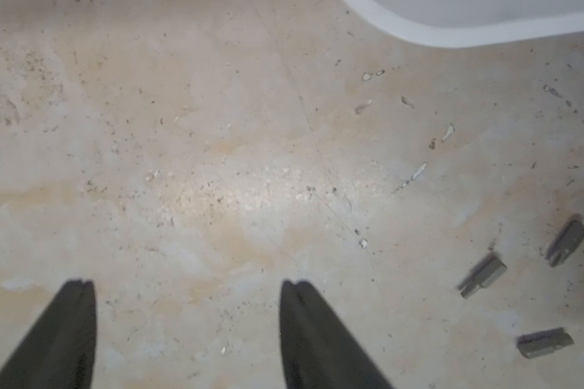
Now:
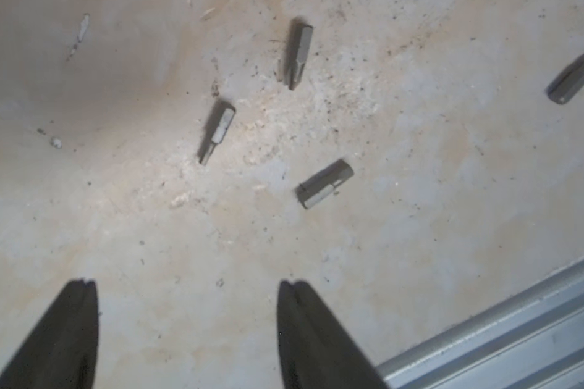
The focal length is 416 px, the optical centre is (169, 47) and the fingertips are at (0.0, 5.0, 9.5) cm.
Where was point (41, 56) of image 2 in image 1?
[381, 181]
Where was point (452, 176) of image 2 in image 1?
out of view
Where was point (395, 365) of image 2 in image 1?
out of view
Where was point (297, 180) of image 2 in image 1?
[522, 331]
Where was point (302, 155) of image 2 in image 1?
[534, 315]
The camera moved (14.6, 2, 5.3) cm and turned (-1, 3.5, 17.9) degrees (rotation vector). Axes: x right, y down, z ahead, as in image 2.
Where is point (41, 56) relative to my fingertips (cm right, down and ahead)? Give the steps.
In image 1: (381, 181)
Lens distortion: small
Corrected for the turn = (381, 181) rotated by (1, -3.5, -17.9) degrees = (378, 104)
Shift in x = 378 − 41 = 337 px
Pixels from centre = 378 − 169 = 209 px
Depth = (focal length × move right − pixels from centre × move ahead) ÷ shift = (416 × 14.6 − 209 × 5.3) ÷ 337 = (6073.6 − 1107.7) ÷ 337 = 4965.9 ÷ 337 = 14.7 cm
Right of the camera = (x − centre x) × depth ÷ focal length = (41 − 169) × 14.7 ÷ 416 = -4.5 cm
Down from the camera = (y − centre y) × depth ÷ focal length = (56 − 47) × 14.7 ÷ 416 = 0.3 cm
Offset = (right, down, depth) − fingertips = (-4.5, 0.3, 14.7) − (0.0, 5.0, 9.5) = (-4.5, -4.7, 5.2) cm
If I closed now, would that point be between the fingertips? no
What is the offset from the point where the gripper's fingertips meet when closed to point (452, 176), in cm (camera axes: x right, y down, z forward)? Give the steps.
In image 1: out of view, so can't triangulate
Depth ≈ 17.9 cm
Right of the camera ≈ 12.2 cm
Down from the camera ≈ 5.2 cm
Offset = (right, down, depth) − fingertips = (12.2, 5.2, 17.9) − (0.0, 5.0, 9.5) = (12.2, 0.2, 8.4) cm
If I closed now, would that point be between the fingertips? no
